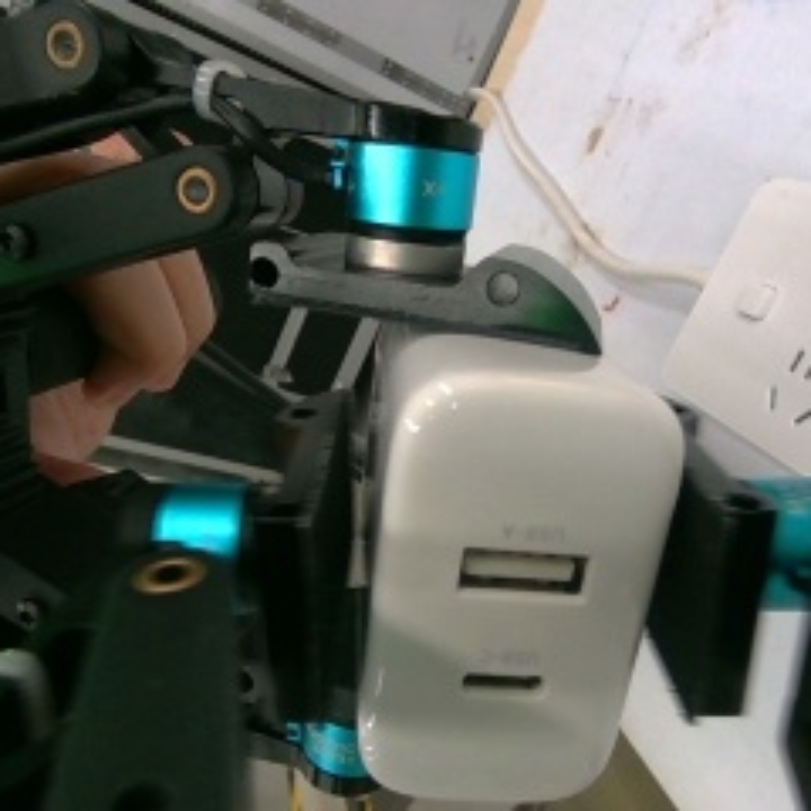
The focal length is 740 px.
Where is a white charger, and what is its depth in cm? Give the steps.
Position in the image: (528, 451)
Opposite edges: (373, 563), (649, 577)
Apparent span = √((649 - 373)² + (577 - 563)²) = 276 px
Actual span ≈ 2.1 cm
Depth = focal length × actual span / apparent span = 740 × 2.1 / 276 = 5.6 cm
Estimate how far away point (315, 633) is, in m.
0.09
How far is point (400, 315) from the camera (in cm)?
6.7
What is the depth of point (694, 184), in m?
0.34
